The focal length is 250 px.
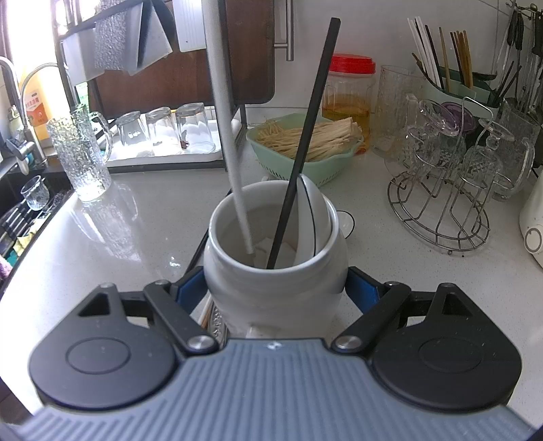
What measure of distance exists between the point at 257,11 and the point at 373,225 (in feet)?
1.224

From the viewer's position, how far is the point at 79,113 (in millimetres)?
291

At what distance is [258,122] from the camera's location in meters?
0.505

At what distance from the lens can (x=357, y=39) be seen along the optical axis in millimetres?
359

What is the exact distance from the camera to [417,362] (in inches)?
1.68

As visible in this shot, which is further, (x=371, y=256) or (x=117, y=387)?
(x=371, y=256)

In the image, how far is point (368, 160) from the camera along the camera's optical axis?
1.313ft

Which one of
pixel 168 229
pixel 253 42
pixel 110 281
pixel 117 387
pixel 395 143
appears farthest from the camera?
pixel 395 143

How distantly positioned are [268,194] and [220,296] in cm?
6.0

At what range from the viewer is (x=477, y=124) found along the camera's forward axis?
0.792ft

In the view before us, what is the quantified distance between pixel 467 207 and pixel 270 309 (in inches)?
14.13

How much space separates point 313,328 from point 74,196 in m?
0.484

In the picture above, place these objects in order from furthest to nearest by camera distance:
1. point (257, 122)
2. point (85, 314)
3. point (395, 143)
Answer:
point (257, 122) > point (395, 143) > point (85, 314)

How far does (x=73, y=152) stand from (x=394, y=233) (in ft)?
1.594

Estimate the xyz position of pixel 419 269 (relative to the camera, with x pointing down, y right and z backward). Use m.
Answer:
(0.066, 0.160, -0.238)

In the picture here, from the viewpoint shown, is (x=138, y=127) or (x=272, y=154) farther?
(x=138, y=127)

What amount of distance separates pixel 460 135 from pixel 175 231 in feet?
1.255

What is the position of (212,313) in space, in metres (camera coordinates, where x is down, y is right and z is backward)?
(0.097, -0.058, -0.214)

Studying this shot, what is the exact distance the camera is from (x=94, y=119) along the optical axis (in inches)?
13.73

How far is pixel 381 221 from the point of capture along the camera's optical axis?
296 millimetres

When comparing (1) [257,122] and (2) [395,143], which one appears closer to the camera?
(2) [395,143]

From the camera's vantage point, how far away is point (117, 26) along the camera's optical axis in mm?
241

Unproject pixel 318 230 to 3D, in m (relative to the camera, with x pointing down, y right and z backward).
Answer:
(0.010, 0.020, -0.114)
